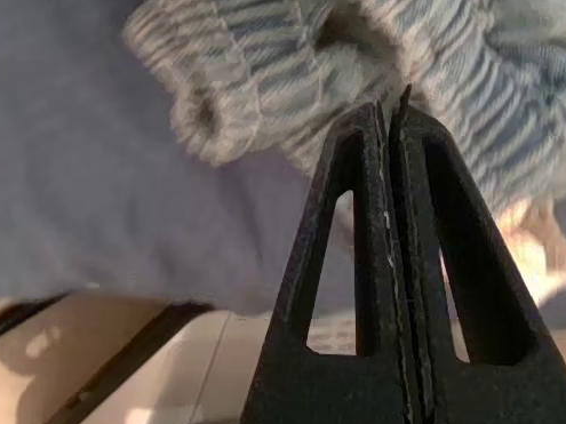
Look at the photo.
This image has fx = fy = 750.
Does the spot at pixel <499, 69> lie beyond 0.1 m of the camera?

yes

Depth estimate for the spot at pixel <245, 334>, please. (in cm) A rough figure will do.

63 cm

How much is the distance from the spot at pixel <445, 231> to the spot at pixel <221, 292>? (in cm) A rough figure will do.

23 cm

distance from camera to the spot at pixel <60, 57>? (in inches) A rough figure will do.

10 in

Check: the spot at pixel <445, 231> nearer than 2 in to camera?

no

